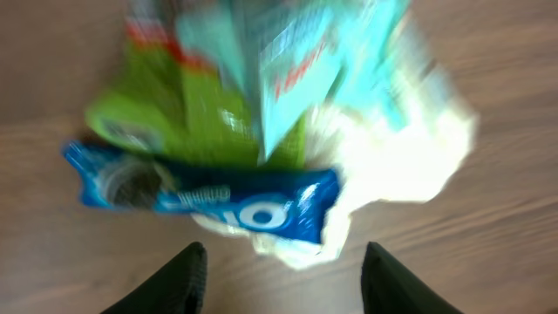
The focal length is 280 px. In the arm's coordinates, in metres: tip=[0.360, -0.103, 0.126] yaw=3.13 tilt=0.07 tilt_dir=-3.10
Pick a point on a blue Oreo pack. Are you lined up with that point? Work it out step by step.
Blue Oreo pack: at (275, 203)
Where the gripper would land: (269, 149)
Error right in the image ≈ 0.003 m
Error up in the image ≈ -0.026 m
Image right, in the arm's axes = (cos(yaw), sin(yaw)) = (cos(3.13), sin(3.13)) = (-1.000, 0.012)
Image up, in the arm's axes = (-sin(yaw), cos(yaw)) = (-0.012, -1.000)
Move = error right × image right + error up × image up = 0.003 × (-1.000, 0.012) + (-0.026) × (-0.012, -1.000) = (-0.003, 0.026) m
Goal = tip + move = (0.360, -0.103) + (-0.003, 0.026) = (0.357, -0.077) m
Distance to move = √((-0.003)² + 0.026²) = 0.026 m
Lined up (within 0.02 m)? 0.026 ≥ 0.02, so no
